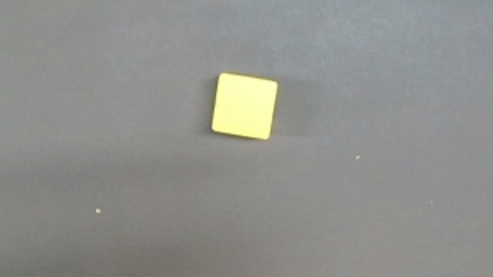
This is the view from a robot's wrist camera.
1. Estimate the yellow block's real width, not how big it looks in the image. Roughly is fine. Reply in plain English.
I'd say 49 millimetres.
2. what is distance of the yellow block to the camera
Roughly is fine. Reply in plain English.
I'd estimate 523 millimetres.
